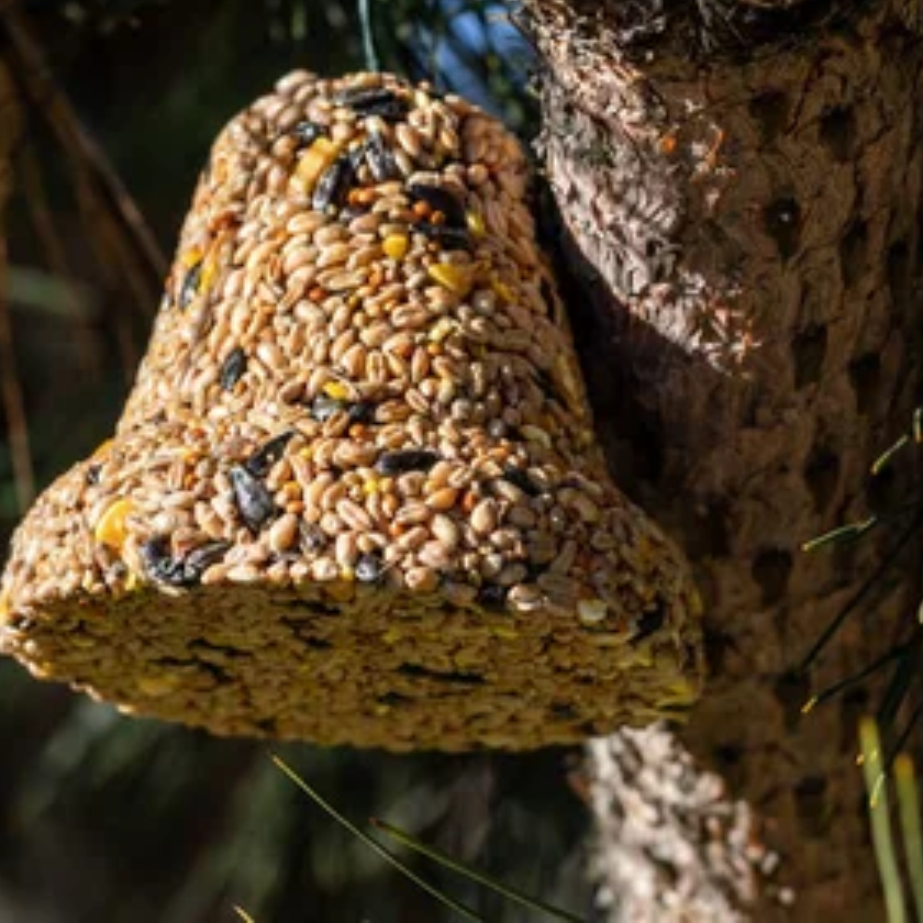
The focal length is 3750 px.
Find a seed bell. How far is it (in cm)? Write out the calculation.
Pixel: (357, 463)
Opposite edges: (318, 80), (384, 746)
Span in the image = √((384 − 318)² + (746 − 80)²) = 669 px
Physical span ≈ 10.7 cm
Distance = focal length × physical span / span in the image = 3750 × 10.7 / 669 = 60.0 cm
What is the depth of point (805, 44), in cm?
58.2
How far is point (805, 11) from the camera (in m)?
0.575
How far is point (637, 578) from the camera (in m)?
0.576
